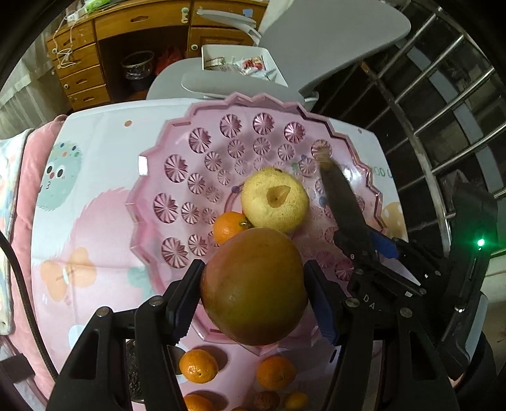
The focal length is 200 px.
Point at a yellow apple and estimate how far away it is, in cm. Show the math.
Pixel: (274, 200)
Edge pixels: (243, 186), (304, 215)
Size in pixels = sqrt((304 - 243)**2 + (215 - 186)**2) = 68 px
True size ~ 6.8 cm
Depth = focal length * true size / size in pixels = 200 * 6.8 / 68 = 20.0 cm
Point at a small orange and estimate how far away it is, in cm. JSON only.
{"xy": [197, 364], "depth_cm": 14.3}
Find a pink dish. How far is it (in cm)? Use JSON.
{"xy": [202, 157], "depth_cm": 20.6}
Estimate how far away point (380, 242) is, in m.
0.167
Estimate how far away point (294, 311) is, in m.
0.084
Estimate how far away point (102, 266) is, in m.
0.171
